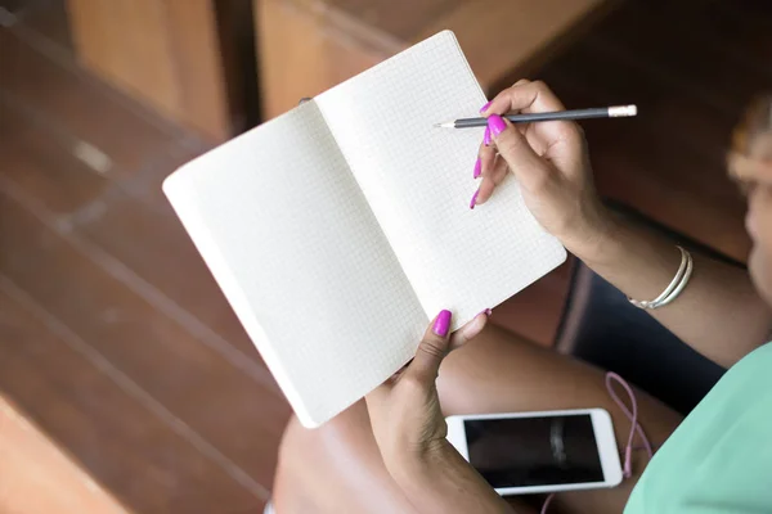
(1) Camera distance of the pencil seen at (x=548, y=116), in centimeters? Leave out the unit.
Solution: 91.2
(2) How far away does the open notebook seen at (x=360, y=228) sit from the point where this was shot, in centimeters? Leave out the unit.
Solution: 89.8
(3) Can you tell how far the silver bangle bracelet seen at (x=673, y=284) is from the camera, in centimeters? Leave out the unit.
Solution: 98.7
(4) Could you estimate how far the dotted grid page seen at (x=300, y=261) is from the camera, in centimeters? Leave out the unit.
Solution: 87.9
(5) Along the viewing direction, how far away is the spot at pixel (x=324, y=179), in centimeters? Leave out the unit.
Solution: 88.7
